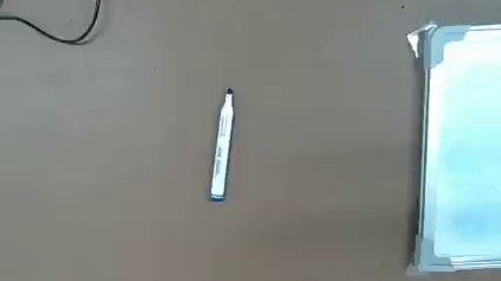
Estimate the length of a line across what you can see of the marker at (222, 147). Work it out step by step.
True size ≈ 13.7 cm
Endpoints: (217, 201), (229, 89)
Size in pixels = √((229 - 217)² + (201 - 89)²) = 113 px
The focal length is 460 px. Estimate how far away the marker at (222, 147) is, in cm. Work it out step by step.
Distance from the camera = focal length × true size / size in pixels = 460 × 13.7 / 113 = 55.8 cm
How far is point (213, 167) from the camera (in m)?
0.577
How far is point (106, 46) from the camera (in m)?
0.552
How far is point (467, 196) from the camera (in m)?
0.571
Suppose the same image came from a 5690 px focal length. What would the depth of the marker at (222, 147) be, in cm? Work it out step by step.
Distance from the camera = focal length × true size / size in pixels = 5690 × 13.7 / 113 = 689.8 cm
